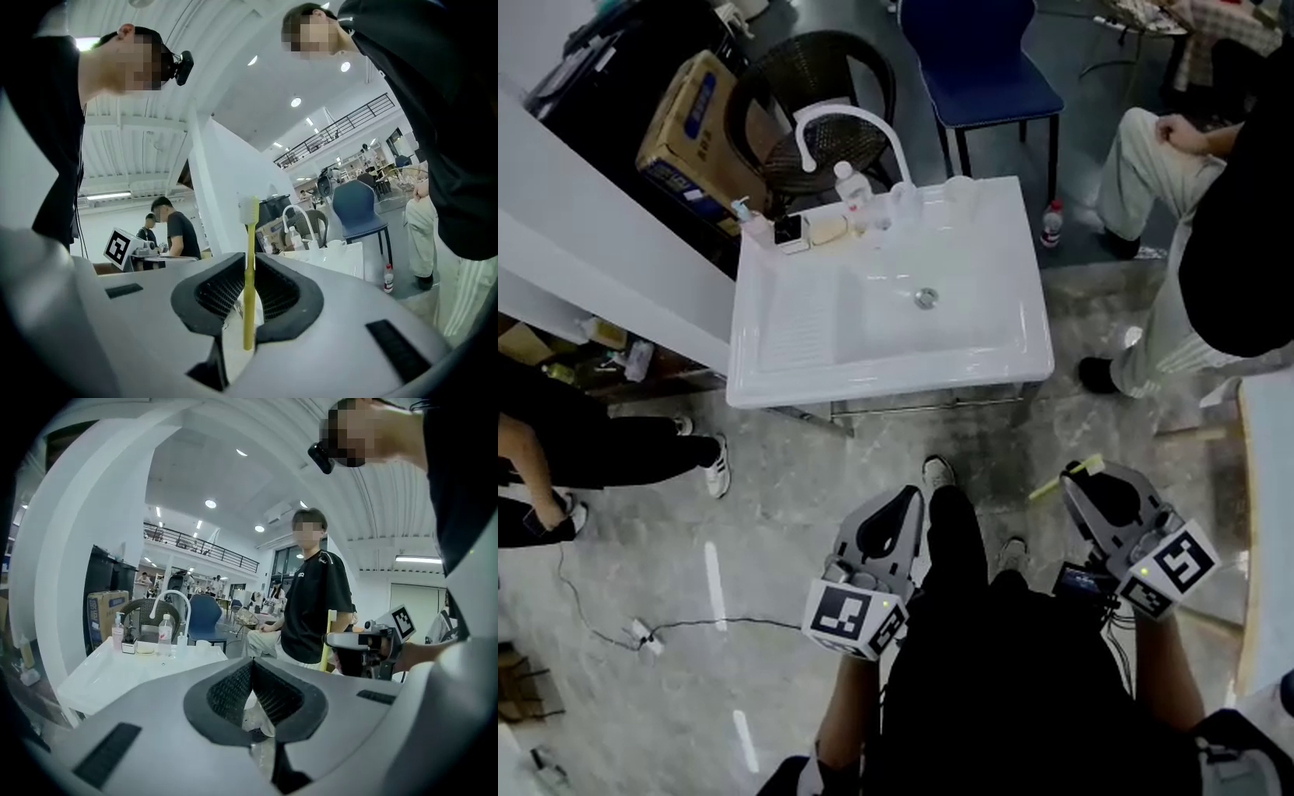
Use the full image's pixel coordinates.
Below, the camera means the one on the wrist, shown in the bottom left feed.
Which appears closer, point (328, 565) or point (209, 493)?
point (328, 565)

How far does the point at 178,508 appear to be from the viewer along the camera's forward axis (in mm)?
4397

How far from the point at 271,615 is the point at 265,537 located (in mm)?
5647

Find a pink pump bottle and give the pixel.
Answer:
[116, 631]

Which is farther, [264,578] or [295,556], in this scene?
[264,578]

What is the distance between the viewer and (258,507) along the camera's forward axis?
4.580m

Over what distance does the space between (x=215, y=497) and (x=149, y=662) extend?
244.87 inches

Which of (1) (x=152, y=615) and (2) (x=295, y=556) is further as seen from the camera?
(2) (x=295, y=556)

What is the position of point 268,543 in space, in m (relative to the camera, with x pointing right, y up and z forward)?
(0.997, 3.071, 6.219)

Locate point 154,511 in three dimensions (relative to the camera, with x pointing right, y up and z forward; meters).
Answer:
(-4.651, 4.241, 3.951)

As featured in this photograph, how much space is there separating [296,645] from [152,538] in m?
6.903

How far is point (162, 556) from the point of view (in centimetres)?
466.4

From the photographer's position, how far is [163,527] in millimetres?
4435

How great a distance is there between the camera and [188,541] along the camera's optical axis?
5346mm

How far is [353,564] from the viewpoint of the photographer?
101.75 inches

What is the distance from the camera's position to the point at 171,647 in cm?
58.0

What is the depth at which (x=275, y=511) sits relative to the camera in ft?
14.628

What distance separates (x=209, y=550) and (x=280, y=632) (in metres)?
6.276
